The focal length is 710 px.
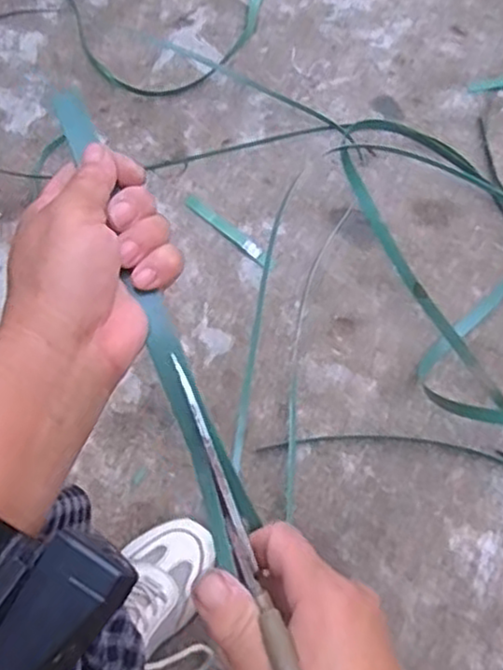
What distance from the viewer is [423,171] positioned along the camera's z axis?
962 millimetres

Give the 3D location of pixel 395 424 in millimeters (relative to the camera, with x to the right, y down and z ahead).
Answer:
(164, 101, 826)

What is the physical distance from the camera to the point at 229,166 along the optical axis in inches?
37.56

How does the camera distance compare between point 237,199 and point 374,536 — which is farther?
point 237,199

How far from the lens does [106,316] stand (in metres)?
0.305

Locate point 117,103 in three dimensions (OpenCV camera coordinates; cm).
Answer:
(-19.3, -33.3, 99.1)

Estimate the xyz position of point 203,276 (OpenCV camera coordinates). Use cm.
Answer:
(-6.0, -7.4, 88.9)

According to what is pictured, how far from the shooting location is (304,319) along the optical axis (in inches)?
34.09

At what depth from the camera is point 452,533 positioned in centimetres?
78.3

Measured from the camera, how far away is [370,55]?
40.52 inches

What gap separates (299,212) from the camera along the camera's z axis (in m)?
0.925

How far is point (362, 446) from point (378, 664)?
0.517 m

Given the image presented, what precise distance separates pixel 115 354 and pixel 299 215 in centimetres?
64.8

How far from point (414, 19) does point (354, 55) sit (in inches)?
4.83

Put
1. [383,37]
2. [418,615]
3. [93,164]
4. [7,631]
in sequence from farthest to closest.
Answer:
[383,37] > [418,615] > [93,164] > [7,631]

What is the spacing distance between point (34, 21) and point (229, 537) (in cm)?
97.3

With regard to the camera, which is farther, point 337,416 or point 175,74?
point 175,74

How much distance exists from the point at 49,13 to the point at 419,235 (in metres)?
0.657

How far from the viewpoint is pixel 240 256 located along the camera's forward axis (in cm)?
89.8

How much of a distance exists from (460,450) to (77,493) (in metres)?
0.426

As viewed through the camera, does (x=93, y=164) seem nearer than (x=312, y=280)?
Yes

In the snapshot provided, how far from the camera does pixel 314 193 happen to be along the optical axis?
37.07 inches

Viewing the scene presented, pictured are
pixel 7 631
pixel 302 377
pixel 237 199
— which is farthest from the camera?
pixel 237 199
